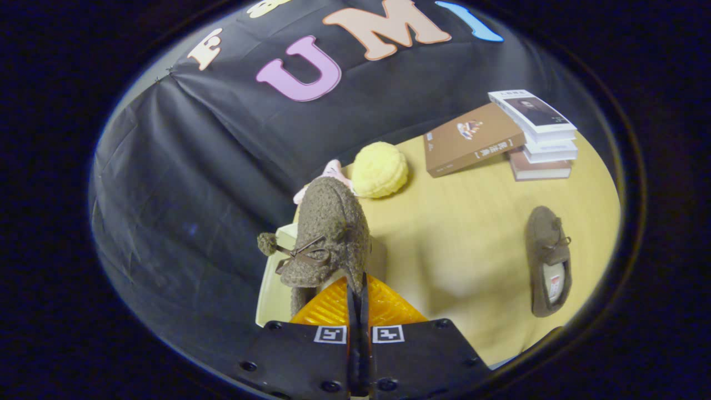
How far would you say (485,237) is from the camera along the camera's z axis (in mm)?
296

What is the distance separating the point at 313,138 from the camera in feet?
2.374

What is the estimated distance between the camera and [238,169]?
2.316 feet

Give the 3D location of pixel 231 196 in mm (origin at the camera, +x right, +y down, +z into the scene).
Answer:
(-594, -54, 697)

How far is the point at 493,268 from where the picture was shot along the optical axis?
10.09 inches

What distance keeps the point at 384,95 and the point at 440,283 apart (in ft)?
2.237

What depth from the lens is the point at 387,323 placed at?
0.244 feet

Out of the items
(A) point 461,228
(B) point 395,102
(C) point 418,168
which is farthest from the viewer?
(B) point 395,102

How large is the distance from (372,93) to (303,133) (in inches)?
13.77

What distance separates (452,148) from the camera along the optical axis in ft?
1.270

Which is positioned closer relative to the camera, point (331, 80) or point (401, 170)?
point (401, 170)

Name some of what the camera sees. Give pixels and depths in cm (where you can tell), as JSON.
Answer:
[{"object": "storage box", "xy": [271, 289], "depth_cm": 30.6}, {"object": "brown book", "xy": [472, 140], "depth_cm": 34.3}, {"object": "wooden bench", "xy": [461, 233], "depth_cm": 33.1}, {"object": "fuzzy brown shoe", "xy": [329, 233]}]

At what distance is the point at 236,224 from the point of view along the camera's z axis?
0.696m

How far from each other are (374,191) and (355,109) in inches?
16.43

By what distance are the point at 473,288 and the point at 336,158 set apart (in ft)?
2.472

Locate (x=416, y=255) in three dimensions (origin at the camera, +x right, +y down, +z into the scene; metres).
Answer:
(0.120, 0.118, 0.363)

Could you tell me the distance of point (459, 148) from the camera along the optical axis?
369 mm

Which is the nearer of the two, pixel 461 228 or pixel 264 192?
pixel 461 228
